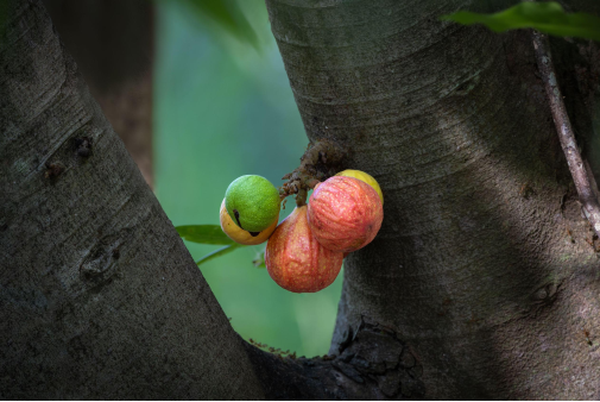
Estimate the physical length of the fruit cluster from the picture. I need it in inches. 2.4 inches
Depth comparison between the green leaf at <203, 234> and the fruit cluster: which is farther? the green leaf
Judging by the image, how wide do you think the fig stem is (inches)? 0.5 inches
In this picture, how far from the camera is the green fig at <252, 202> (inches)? 10.3 inches
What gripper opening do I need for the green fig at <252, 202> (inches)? 0.9 inches
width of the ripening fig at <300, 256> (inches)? 1.3 inches
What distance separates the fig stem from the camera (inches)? 11.4 inches
